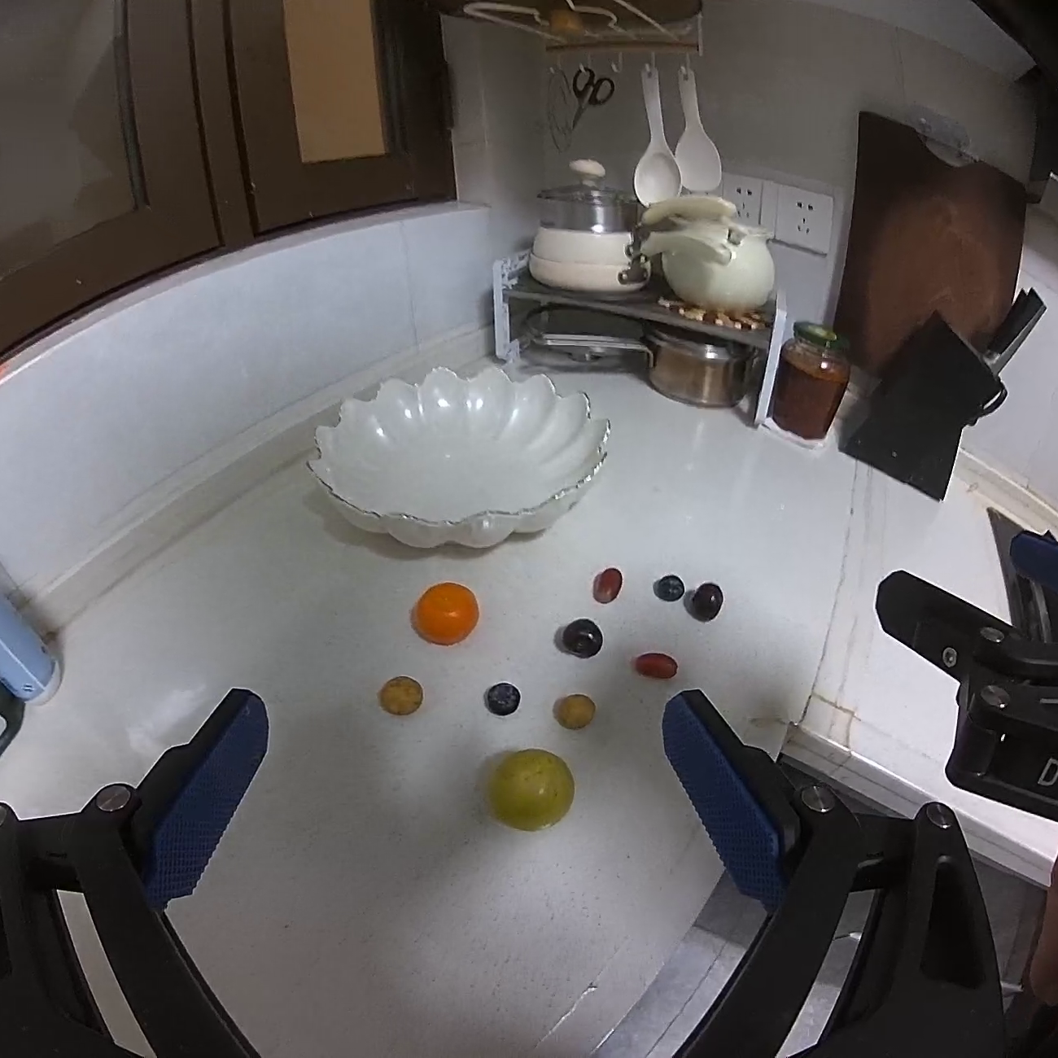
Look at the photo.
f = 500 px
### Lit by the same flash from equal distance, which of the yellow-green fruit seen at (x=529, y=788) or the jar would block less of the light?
the yellow-green fruit

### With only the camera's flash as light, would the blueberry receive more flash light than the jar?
yes

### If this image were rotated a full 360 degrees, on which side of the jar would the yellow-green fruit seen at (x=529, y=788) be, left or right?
left

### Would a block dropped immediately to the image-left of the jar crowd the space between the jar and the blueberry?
yes

